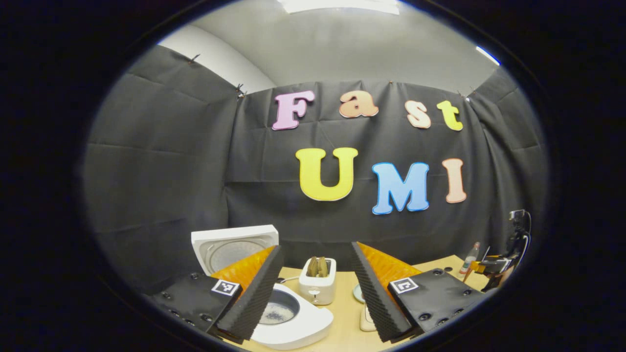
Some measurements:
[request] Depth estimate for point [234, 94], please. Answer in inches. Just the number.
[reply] 40.2
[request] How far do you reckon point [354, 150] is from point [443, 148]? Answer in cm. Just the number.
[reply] 60.3
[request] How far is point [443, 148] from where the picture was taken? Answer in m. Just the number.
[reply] 0.709
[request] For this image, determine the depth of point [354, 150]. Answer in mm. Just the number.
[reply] 857
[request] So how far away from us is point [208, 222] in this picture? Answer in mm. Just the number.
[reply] 795
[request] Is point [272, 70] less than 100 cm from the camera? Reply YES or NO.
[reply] NO
